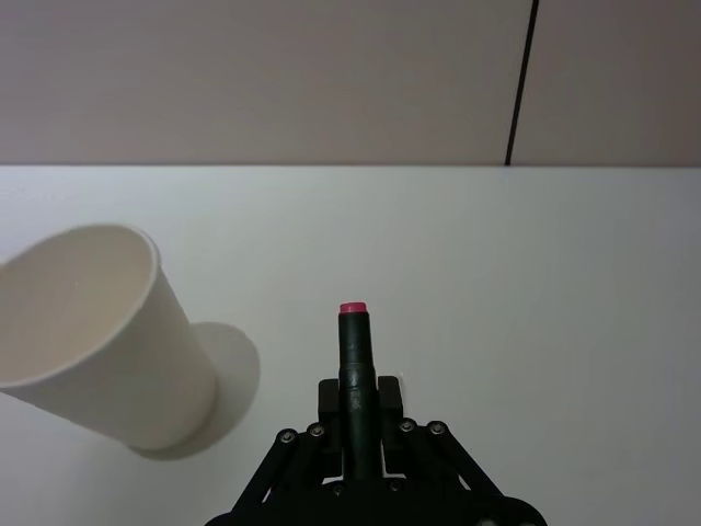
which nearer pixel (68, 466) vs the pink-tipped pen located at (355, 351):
the pink-tipped pen located at (355, 351)
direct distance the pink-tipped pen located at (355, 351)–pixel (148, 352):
11.6 cm
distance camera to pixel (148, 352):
22.3 cm
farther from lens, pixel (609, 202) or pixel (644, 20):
pixel (609, 202)
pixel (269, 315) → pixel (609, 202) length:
34.7 cm
